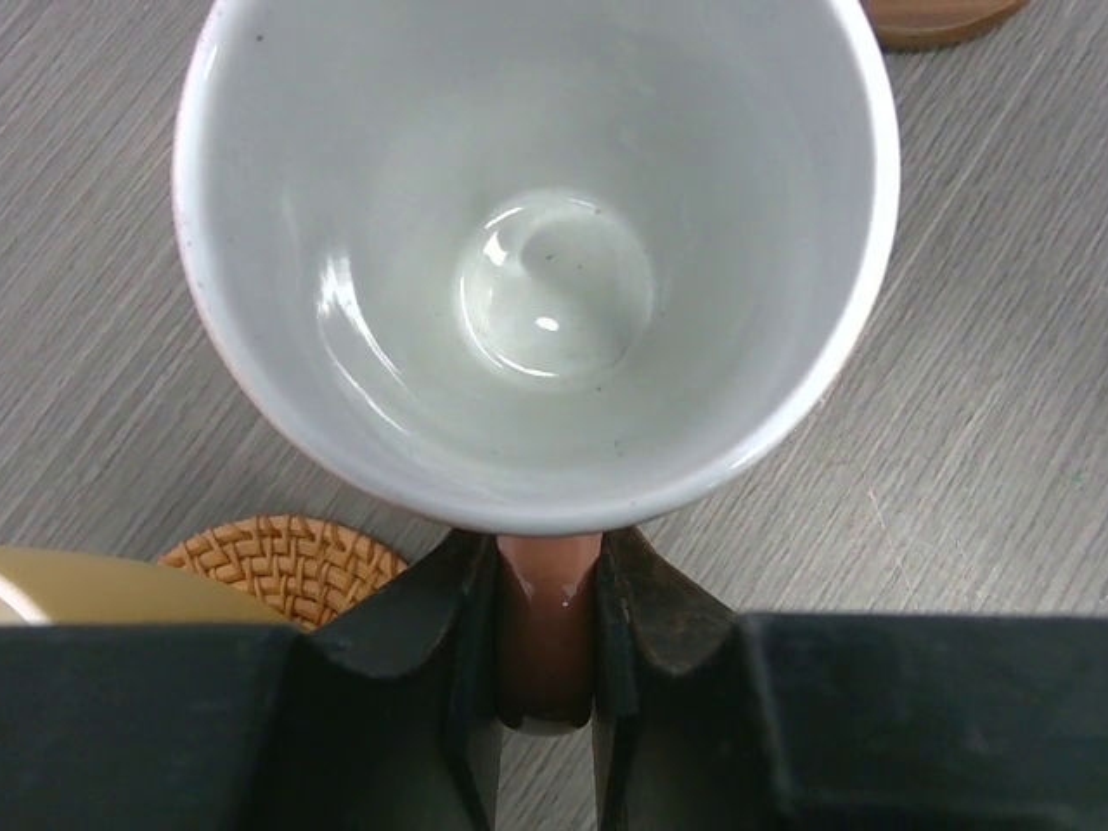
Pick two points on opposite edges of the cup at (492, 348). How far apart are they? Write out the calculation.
True size ≈ 7.0 cm
Edge pixels: (217, 348), (850, 348)
Apparent size = 850 − 217 = 633 px
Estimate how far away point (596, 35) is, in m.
0.113
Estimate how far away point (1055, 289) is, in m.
0.198
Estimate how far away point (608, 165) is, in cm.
14.0
